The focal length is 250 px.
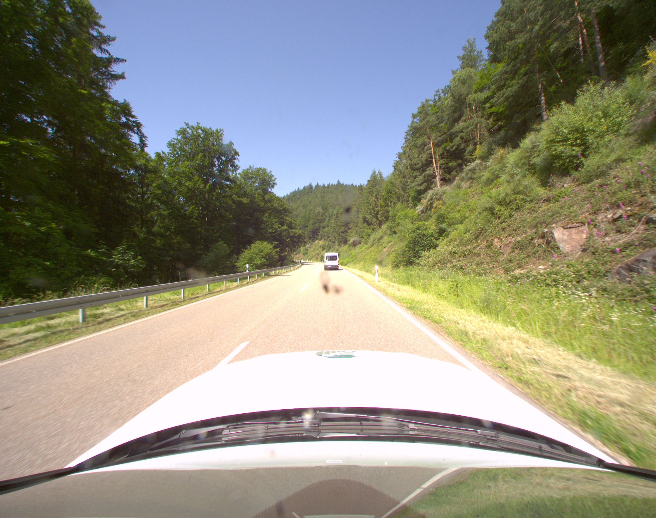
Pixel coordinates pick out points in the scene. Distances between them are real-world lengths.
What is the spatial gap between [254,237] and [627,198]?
179 ft

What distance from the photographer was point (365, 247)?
57.7 m

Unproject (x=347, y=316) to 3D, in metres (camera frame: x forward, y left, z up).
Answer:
(6.66, -0.40, -1.58)

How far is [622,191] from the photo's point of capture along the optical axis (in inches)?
352

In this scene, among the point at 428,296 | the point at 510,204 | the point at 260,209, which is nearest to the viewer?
the point at 428,296

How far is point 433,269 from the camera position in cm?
1605

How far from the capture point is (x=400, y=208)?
4357cm

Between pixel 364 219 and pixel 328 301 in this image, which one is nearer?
pixel 328 301

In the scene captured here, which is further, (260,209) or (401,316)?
(260,209)

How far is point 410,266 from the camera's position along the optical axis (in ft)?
64.5

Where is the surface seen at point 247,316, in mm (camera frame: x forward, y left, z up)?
(6729, 2341, -1602)

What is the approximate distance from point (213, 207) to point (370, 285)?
39.0 m

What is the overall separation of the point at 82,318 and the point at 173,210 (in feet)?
122

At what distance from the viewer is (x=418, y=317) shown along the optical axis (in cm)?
635

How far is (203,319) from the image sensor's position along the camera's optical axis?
650 centimetres

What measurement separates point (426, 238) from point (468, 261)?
5951 millimetres

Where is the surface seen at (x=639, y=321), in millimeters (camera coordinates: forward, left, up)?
(4689, -5872, -1199)

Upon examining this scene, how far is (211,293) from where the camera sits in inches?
468

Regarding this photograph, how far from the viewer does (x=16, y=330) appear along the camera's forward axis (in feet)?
18.1

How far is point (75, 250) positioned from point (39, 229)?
56.0 inches

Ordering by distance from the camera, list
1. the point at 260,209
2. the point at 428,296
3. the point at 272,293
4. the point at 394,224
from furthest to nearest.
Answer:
the point at 260,209 → the point at 394,224 → the point at 272,293 → the point at 428,296

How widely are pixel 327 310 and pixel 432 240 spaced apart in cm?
1519

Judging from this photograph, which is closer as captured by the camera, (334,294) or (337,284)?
(334,294)
